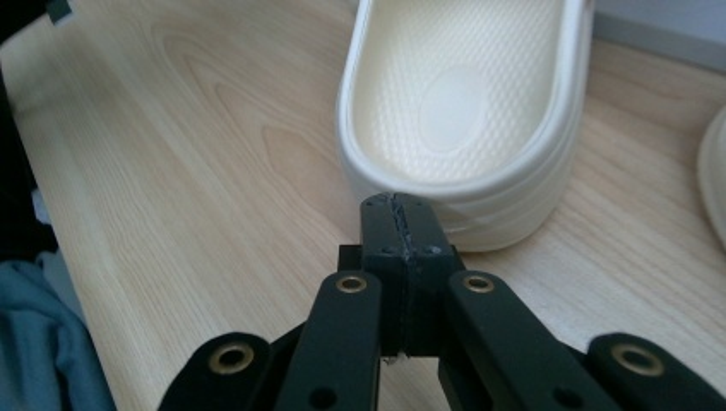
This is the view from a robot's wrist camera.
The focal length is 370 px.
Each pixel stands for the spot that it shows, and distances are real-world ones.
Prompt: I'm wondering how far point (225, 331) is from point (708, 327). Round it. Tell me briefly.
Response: approx 17 centimeters

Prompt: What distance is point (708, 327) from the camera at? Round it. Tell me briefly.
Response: Its depth is about 12 centimeters.

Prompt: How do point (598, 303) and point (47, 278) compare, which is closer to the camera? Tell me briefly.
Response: point (598, 303)

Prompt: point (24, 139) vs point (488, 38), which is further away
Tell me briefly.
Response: Point (24, 139), I'd say.

